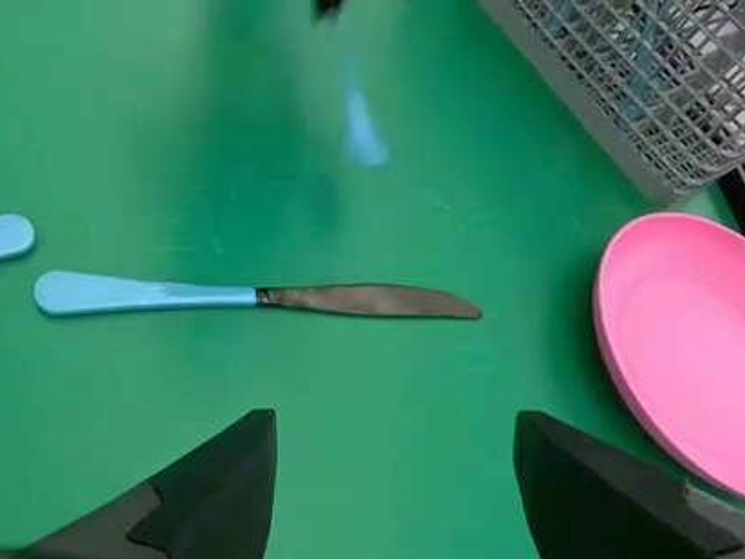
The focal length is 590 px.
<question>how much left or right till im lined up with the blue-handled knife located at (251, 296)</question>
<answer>My estimate is 5.6 centimetres to the left.</answer>
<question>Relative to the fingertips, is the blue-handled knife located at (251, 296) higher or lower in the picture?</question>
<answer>In the picture, the blue-handled knife located at (251, 296) appears higher than the fingertips.</answer>
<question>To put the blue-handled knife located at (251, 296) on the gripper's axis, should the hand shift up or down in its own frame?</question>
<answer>Move the gripper down.</answer>
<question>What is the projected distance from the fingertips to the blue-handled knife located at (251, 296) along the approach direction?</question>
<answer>Approx. 18.6 centimetres.</answer>
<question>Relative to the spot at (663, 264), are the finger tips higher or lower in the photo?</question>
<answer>The finger tips are lower in the photo.</answer>
